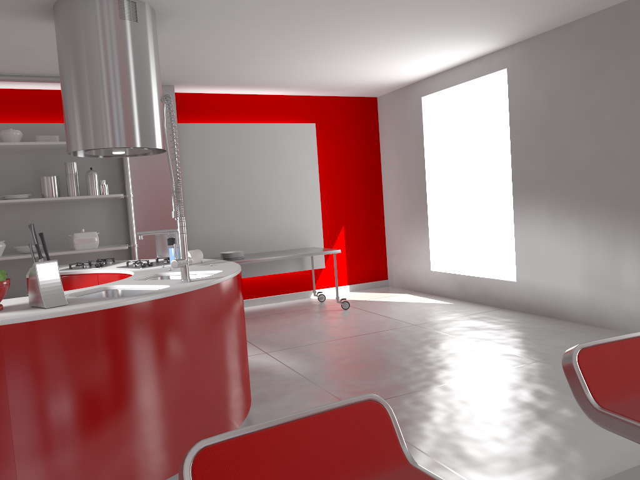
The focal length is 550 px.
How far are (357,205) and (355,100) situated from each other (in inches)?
54.9

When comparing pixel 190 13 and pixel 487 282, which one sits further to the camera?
pixel 487 282

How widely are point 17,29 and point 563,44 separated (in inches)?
171

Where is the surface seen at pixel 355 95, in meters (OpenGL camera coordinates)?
(0.47, 1.91, -7.31)

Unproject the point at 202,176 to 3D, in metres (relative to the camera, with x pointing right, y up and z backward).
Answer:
(-1.32, 0.72, -6.27)

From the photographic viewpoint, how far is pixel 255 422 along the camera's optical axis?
124 inches

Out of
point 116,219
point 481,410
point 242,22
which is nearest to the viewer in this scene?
point 481,410

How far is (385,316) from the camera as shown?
574cm

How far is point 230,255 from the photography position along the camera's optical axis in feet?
19.3

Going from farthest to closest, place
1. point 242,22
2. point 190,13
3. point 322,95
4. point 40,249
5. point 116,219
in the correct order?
point 322,95 > point 116,219 > point 40,249 > point 242,22 > point 190,13

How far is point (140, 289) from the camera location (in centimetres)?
267

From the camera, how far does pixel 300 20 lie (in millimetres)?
4189

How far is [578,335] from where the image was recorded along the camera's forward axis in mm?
4516

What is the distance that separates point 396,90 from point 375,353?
3.97 metres

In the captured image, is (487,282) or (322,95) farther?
(322,95)

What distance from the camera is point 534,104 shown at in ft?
16.8

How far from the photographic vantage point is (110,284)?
9.14 feet

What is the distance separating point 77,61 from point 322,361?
2.68 meters

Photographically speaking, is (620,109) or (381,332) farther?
(381,332)

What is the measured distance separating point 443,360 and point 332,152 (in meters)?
3.88

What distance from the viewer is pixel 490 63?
18.3 ft

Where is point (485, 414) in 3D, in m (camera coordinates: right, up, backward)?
(0.91, -0.96, -3.03)

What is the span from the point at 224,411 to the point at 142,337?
669mm
